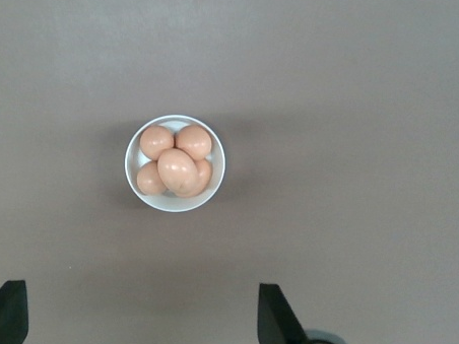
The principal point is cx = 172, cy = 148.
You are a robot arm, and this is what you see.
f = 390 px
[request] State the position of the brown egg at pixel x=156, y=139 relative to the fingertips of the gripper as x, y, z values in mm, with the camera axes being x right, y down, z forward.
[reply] (-7, -70, 294)
